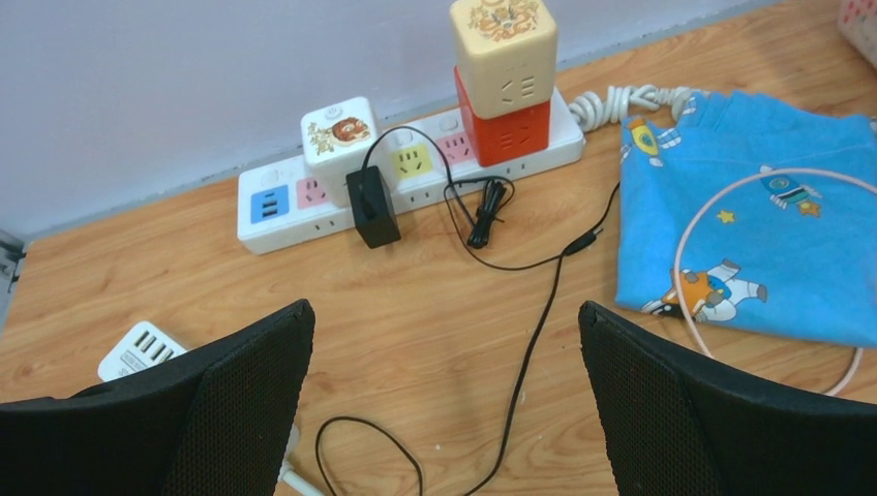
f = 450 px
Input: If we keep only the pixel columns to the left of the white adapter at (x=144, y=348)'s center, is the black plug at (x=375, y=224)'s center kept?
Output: no
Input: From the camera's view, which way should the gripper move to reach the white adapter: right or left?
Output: left
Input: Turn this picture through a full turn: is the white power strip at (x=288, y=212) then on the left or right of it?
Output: left
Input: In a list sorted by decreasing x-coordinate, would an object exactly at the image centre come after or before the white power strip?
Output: before
